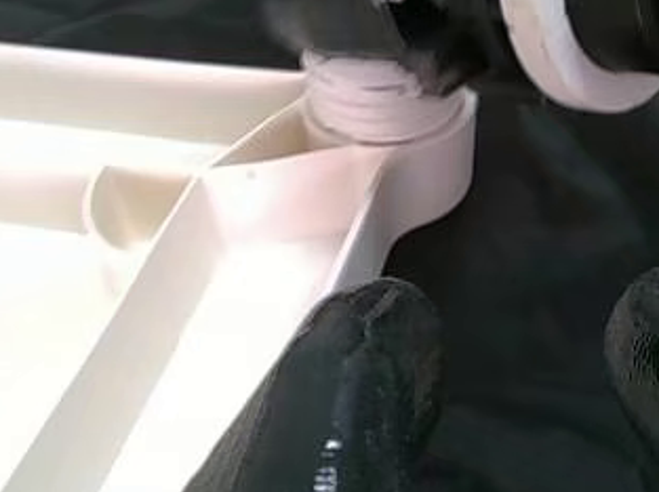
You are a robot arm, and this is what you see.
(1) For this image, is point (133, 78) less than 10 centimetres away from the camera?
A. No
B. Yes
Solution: A
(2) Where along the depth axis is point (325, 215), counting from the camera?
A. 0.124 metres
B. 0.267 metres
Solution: B
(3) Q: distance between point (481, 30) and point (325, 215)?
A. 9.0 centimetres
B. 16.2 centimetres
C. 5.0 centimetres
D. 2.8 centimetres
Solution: A
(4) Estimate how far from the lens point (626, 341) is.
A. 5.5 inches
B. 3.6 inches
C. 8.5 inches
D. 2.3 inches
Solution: B
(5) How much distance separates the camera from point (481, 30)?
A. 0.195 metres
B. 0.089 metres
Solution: A
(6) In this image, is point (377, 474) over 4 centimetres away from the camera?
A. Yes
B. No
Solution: A
